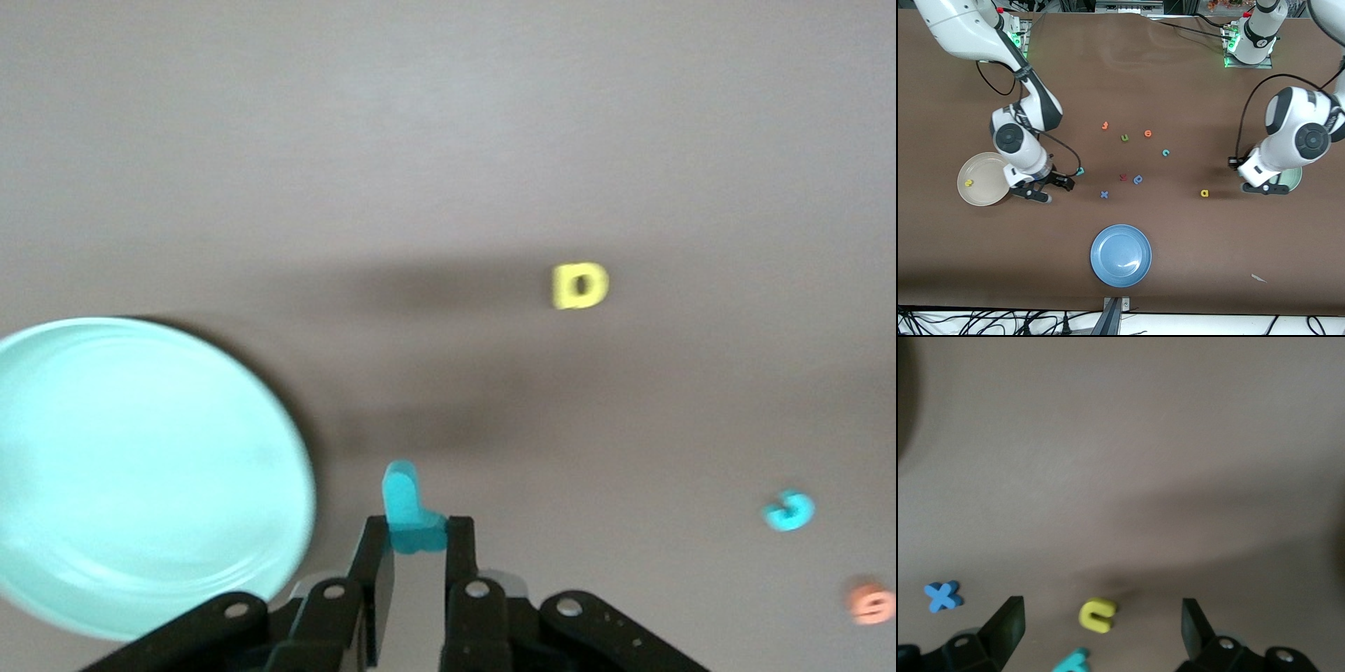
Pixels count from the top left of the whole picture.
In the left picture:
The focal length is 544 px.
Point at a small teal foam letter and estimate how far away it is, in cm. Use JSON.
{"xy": [409, 512], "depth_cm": 14.3}
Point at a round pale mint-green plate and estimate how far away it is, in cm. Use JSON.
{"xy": [141, 476], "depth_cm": 31.1}
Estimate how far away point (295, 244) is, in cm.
28.6
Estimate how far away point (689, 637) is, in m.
0.365
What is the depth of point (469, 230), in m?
0.287
